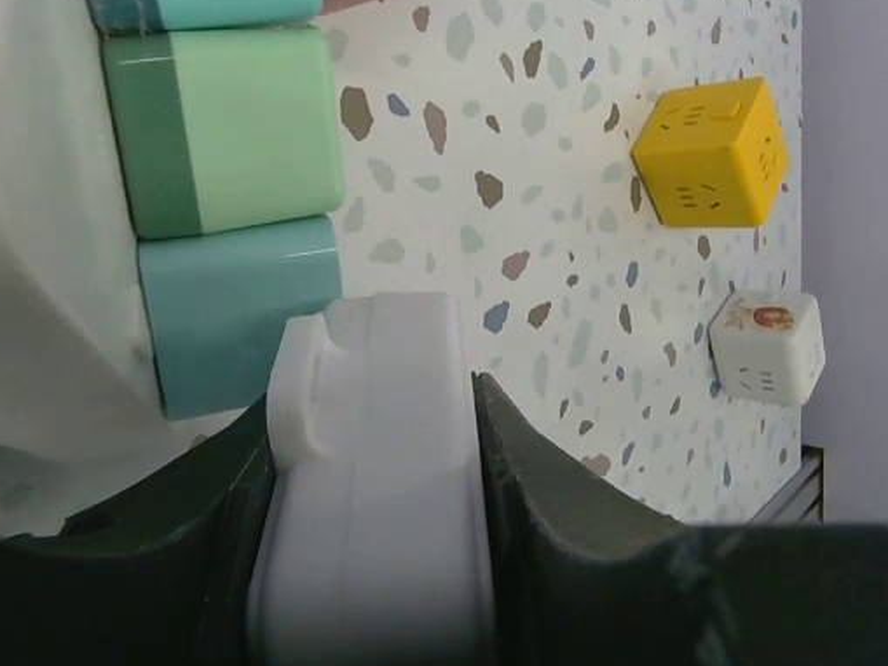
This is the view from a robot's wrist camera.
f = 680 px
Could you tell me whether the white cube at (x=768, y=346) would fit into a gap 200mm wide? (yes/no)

yes

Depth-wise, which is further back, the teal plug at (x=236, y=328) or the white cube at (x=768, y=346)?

white cube

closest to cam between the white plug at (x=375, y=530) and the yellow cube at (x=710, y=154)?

white plug

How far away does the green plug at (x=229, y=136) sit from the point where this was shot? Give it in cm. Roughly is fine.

14

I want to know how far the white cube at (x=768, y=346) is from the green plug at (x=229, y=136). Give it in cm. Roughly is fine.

40

